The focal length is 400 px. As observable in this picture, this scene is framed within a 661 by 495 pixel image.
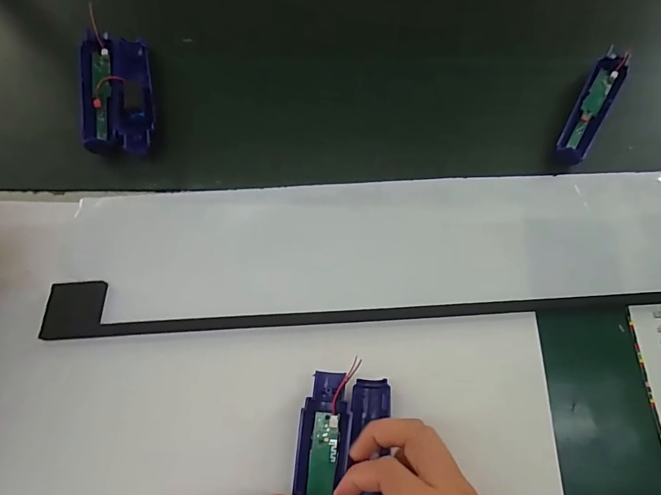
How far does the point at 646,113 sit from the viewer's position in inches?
32.67

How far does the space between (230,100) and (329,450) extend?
0.408 meters

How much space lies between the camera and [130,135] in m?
0.445

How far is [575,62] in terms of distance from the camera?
18.56 inches

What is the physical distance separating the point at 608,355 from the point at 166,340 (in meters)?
0.398

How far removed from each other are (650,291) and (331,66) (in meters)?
0.454

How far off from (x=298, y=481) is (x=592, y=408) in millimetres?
242

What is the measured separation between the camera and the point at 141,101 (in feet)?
1.547

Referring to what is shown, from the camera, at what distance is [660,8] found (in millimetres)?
766

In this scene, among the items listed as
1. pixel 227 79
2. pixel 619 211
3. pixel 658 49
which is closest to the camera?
pixel 619 211

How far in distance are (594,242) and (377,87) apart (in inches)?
13.62

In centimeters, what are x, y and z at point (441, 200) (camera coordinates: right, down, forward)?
(11.5, -4.9, 40.9)

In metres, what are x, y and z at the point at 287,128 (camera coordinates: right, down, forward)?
(-0.056, -0.159, 0.547)

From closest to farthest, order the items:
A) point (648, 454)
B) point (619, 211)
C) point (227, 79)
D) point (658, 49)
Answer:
point (648, 454) < point (619, 211) < point (227, 79) < point (658, 49)

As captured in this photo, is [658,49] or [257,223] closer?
[257,223]

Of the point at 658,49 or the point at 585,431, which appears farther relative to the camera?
the point at 658,49

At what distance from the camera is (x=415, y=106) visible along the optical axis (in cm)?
55.8

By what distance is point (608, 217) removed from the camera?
37.3cm

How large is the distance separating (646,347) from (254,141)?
1.562 feet

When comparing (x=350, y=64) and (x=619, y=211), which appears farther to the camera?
(x=350, y=64)

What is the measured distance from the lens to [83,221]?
0.419m

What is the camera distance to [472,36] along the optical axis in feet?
1.700

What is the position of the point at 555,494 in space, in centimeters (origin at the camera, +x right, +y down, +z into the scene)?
(17.3, 19.0, 29.6)
